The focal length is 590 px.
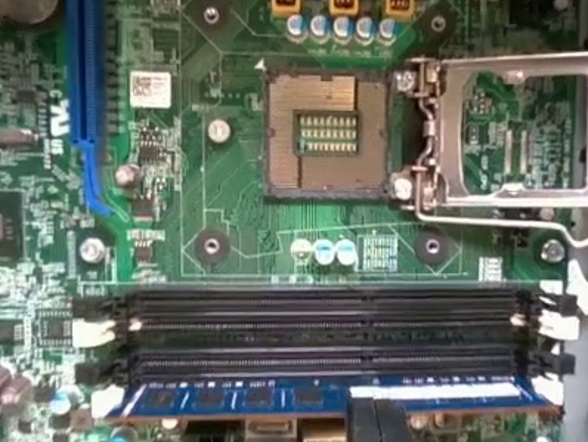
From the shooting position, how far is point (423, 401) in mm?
180

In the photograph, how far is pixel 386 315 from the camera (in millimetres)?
196

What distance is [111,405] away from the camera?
18.5cm

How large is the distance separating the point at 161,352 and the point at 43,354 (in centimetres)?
4.1

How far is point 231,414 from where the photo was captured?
18.0 cm

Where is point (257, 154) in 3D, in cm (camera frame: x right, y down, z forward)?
(-1.2, -2.2, 19.7)

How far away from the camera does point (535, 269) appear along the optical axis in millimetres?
201

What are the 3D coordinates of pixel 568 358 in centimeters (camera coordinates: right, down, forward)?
(9.0, 4.5, 18.5)

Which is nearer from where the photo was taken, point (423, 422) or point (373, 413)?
point (373, 413)

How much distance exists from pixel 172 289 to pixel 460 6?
0.441 feet

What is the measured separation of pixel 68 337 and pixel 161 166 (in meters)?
0.065

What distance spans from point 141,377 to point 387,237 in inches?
3.70

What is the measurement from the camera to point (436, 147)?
18.9 centimetres

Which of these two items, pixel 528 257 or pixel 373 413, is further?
pixel 528 257

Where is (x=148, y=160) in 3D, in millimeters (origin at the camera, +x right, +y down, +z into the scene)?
(-48, -20, 196)

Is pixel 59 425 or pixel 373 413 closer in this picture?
pixel 373 413

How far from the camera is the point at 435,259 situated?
0.199 m

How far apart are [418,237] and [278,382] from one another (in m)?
0.068

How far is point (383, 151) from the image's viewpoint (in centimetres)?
19.6

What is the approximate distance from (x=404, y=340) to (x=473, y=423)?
0.140 ft

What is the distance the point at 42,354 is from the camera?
200 mm
